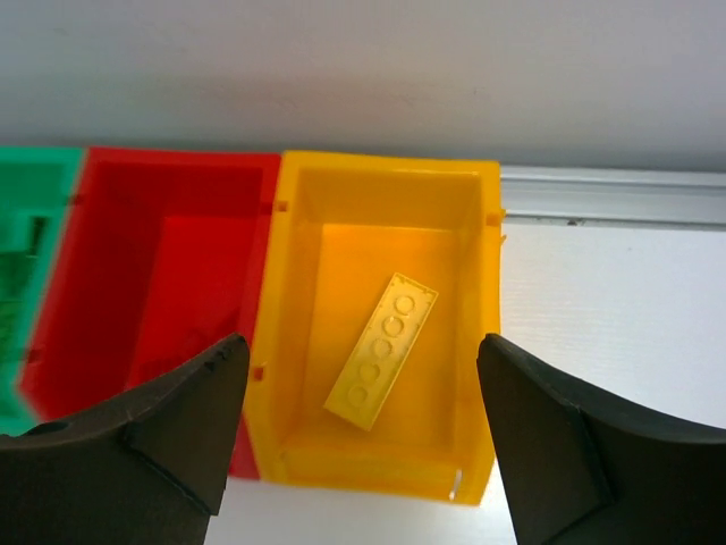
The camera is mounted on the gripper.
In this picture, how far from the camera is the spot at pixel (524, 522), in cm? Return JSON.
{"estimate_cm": 11}

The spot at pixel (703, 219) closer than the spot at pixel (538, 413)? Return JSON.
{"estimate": false}

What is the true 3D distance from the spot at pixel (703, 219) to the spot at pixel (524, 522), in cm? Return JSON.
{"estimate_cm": 30}

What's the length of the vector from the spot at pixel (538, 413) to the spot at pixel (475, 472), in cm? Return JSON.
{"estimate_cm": 14}

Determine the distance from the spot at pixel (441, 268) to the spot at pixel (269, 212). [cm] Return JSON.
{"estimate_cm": 12}

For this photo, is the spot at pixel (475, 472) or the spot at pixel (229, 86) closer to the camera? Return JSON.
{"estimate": "spot at pixel (475, 472)"}

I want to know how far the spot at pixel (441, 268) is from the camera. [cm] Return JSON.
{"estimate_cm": 30}

